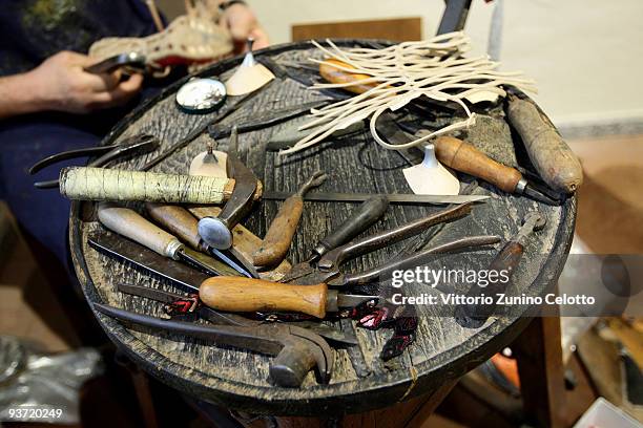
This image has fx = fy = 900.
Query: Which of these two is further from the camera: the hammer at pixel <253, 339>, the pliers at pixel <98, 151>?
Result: Farther: the pliers
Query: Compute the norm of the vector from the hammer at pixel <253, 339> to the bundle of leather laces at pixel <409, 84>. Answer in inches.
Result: 13.6 inches or so.
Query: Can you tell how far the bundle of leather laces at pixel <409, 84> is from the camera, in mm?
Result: Looks like 933 millimetres.
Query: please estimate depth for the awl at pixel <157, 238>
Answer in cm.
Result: Maybe 81.2 centimetres.
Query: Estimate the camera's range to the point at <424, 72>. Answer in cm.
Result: The camera is 95.1 centimetres from the point at <424, 72>.
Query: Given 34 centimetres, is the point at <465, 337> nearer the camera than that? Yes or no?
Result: No
